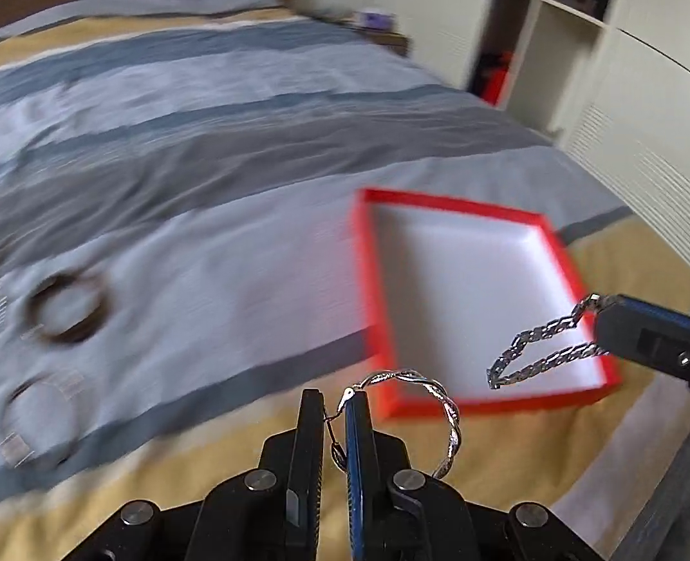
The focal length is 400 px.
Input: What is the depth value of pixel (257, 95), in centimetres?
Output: 57.8cm
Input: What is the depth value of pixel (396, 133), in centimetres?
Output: 53.6cm
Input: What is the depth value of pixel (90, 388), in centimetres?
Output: 21.5cm
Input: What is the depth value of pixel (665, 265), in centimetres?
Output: 44.7cm
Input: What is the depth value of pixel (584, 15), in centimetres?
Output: 96.7cm
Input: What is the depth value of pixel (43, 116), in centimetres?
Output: 47.1cm
